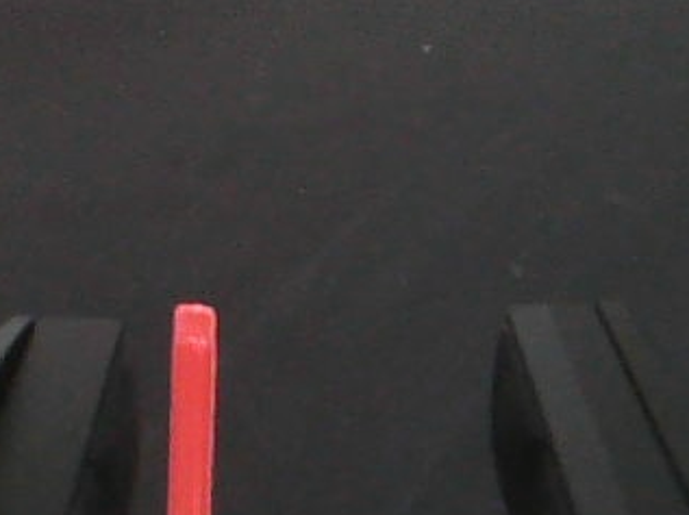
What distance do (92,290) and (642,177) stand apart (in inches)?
6.53

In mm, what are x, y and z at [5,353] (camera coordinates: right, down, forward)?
(-33, 9, 105)

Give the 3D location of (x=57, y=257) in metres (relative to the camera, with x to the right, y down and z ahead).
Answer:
(-0.085, 0.000, 0.319)

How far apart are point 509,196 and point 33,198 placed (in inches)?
5.79

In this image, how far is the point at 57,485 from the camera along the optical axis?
3.51 inches

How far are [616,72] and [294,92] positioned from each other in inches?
4.23

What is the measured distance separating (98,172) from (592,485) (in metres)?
0.273

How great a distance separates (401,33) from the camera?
0.374 m

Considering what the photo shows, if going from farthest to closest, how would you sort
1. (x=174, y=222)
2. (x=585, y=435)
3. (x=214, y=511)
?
(x=174, y=222) > (x=214, y=511) > (x=585, y=435)

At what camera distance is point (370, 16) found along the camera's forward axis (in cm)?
38.1

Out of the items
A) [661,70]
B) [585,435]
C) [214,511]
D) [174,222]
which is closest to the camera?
[585,435]

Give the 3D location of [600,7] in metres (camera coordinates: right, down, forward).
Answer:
(0.092, -0.089, 0.377)

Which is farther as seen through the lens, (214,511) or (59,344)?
(214,511)

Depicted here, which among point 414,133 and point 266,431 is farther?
point 414,133

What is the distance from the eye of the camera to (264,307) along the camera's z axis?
303 millimetres

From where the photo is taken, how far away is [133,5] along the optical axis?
393 millimetres

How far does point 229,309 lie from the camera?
304mm

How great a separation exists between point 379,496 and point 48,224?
133mm

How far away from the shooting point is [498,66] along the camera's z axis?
1.183ft

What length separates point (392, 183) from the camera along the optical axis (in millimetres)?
329

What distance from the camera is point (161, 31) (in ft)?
1.257

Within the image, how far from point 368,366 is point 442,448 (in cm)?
3.0

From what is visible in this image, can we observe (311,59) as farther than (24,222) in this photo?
Yes
